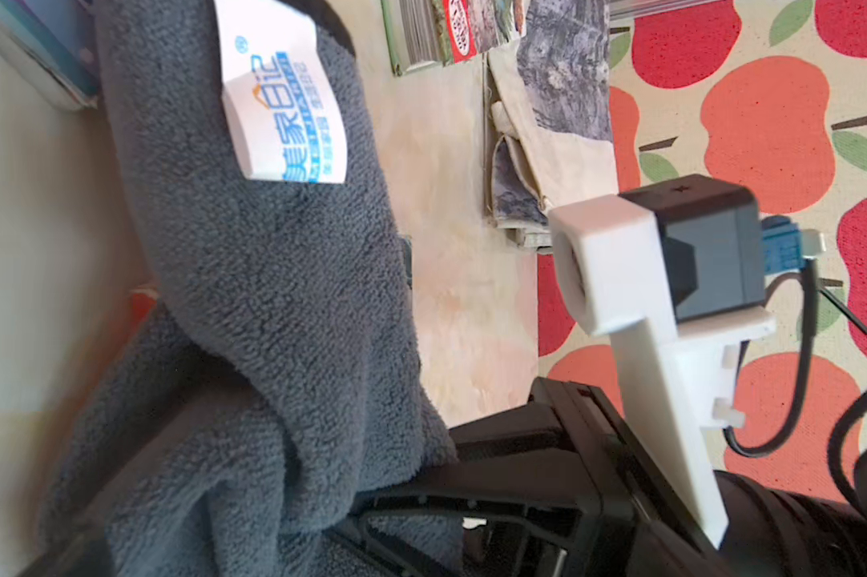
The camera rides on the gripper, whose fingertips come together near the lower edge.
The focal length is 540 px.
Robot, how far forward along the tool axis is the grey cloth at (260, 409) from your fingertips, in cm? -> Approx. 3.1 centimetres.
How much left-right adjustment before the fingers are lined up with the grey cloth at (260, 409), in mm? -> Left: 25 millimetres.
